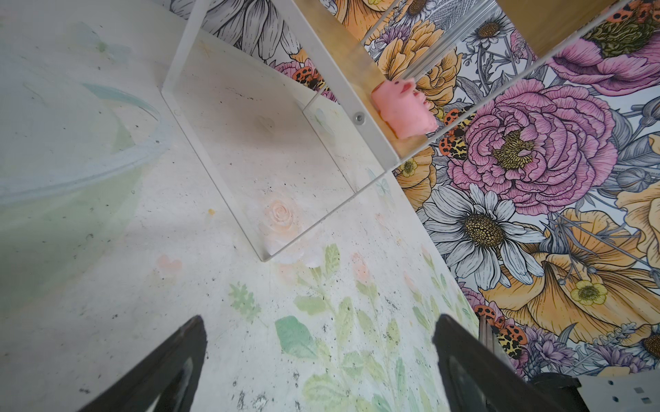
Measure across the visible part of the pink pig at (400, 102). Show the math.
Real size ≈ 4.8 cm
Edges: (384, 80), (423, 134)
Size in pixels = √((423 − 384)² + (134 − 80)²) = 67 px
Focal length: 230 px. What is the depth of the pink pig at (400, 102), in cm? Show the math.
Depth = focal length × real size ÷ size in pixels = 230 × 4.8 ÷ 67 = 16.5 cm
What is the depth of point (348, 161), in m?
0.54
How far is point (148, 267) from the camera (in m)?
0.16
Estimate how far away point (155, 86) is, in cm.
24.8
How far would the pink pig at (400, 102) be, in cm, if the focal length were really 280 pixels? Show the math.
Depth = focal length × real size ÷ size in pixels = 280 × 4.8 ÷ 67 = 20.1 cm
